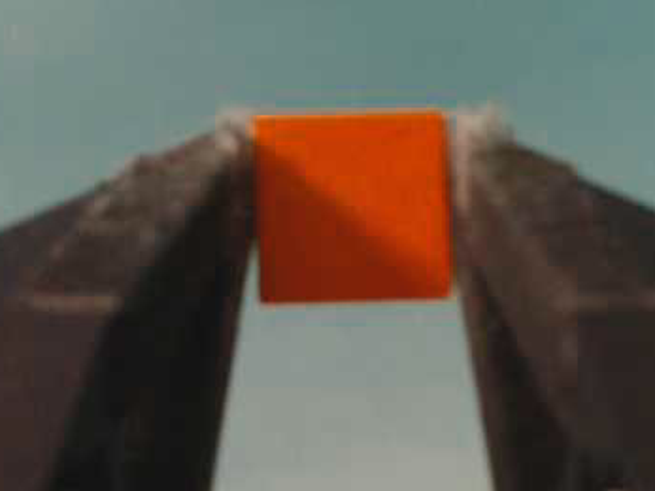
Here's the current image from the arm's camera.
**Tell me the width of the block at (352, 204) in the real world. (in cm) Tell me briefly.**
The width of the block at (352, 204) is 2.4 centimeters.

**Checking: how far is the block at (352, 204) from my camera right now, in cm? Tell me briefly.**
From where the picture was taken, the block at (352, 204) is about 15.4 centimeters away.

